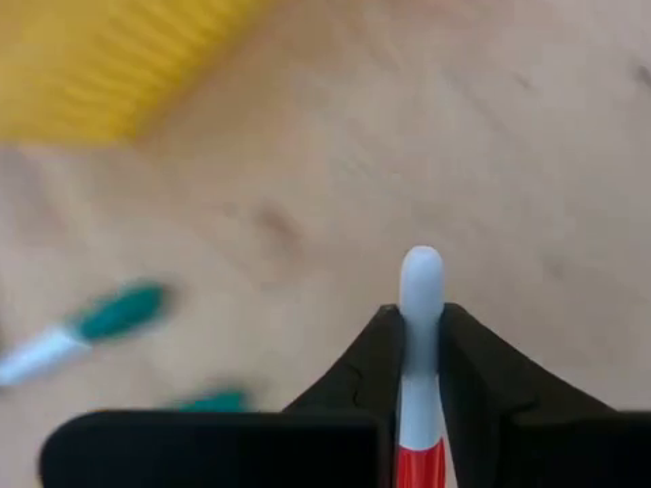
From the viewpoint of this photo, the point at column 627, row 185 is 13cm away.
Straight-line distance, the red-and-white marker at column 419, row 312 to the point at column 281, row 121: 10cm.
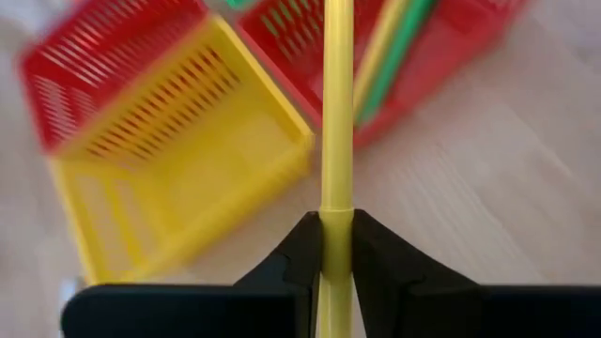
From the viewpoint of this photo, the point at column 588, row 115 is 17cm away.
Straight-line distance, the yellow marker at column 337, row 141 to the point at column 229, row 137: 15cm.
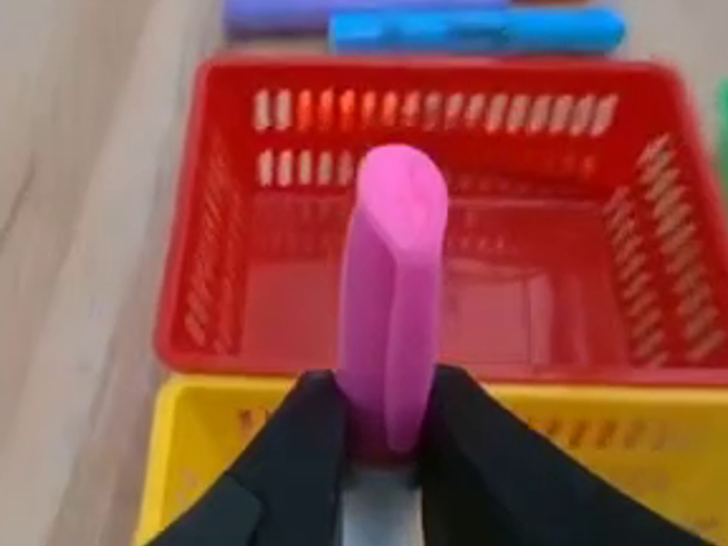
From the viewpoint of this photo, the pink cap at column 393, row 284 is 9cm away.
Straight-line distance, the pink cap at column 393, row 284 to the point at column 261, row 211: 21cm.
